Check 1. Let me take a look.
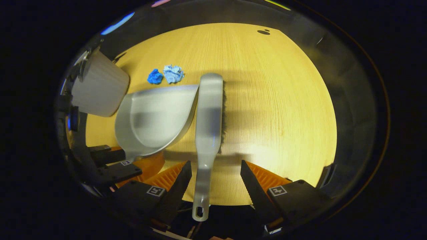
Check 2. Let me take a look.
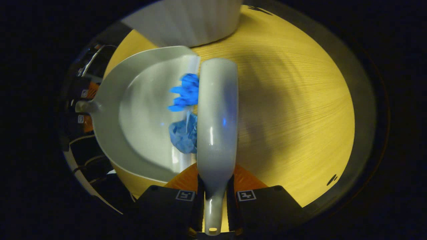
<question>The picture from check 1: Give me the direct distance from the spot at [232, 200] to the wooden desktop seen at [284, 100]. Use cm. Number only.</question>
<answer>27.9</answer>
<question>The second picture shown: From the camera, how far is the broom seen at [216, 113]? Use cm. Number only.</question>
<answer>8.4</answer>
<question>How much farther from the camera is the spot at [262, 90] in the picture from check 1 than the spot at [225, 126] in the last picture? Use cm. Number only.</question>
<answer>12.2</answer>
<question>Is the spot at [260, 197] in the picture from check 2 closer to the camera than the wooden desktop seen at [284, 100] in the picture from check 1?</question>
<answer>yes</answer>
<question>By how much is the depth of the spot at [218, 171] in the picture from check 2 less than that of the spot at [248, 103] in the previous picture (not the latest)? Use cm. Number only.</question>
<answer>11.9</answer>
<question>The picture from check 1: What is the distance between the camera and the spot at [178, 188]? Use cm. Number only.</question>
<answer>9.5</answer>
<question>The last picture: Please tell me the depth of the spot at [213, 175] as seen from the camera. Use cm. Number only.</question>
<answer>9.1</answer>
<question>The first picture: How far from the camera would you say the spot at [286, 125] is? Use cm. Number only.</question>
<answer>19.3</answer>
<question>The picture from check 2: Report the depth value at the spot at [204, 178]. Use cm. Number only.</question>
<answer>9.5</answer>
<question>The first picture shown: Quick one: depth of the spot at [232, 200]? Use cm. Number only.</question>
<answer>19.4</answer>
